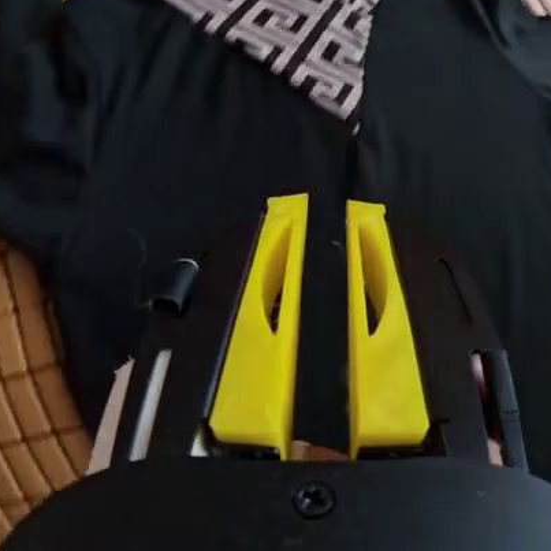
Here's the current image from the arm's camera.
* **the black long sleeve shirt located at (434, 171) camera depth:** 13.4 inches.
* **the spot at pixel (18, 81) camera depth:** 11.0 inches.
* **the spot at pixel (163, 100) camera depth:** 12.5 inches.
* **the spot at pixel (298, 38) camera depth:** 13.0 inches.
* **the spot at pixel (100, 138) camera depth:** 12.0 inches.
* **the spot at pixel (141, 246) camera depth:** 12.2 inches.
